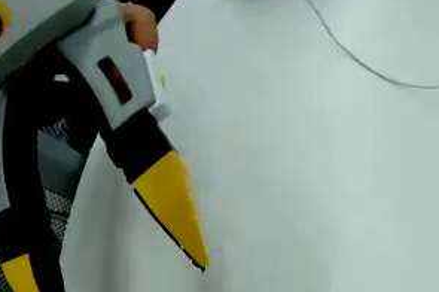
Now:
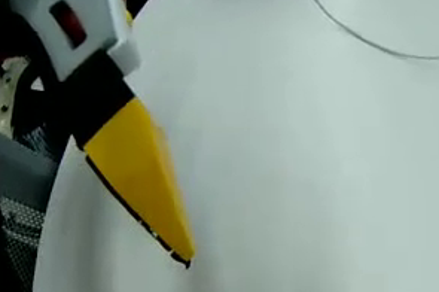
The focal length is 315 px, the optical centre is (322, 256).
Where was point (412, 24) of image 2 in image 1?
[412, 51]
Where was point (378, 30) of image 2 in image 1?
[379, 57]
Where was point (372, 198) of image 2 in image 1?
[354, 213]
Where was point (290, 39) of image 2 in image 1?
[299, 62]
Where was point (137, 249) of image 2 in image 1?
[155, 240]
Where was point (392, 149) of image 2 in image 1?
[375, 172]
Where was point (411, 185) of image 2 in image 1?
[388, 204]
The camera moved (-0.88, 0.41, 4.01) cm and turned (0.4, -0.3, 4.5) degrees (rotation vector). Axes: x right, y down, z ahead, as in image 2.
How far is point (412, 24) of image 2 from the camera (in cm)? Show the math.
Match in image 1: (412, 51)
Lens distortion: too large to triangulate
Depth ≈ 24.6 cm
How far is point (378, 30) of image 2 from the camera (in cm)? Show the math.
Match in image 1: (379, 57)
Lens distortion: too large to triangulate
Depth ≈ 23.8 cm
